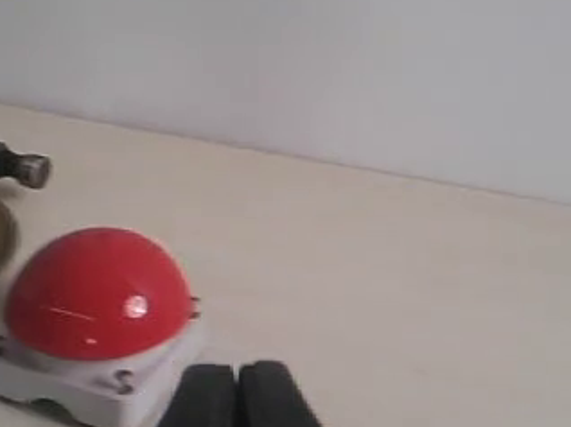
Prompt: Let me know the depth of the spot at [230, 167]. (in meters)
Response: 0.691 m.

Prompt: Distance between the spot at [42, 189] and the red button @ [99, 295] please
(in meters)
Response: 0.258 m.

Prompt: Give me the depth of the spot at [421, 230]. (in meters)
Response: 0.624 m.

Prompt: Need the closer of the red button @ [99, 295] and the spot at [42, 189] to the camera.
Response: The red button @ [99, 295].

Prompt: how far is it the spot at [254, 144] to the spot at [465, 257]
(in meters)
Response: 0.208 m.

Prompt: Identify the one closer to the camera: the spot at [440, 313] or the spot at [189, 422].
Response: The spot at [189, 422].

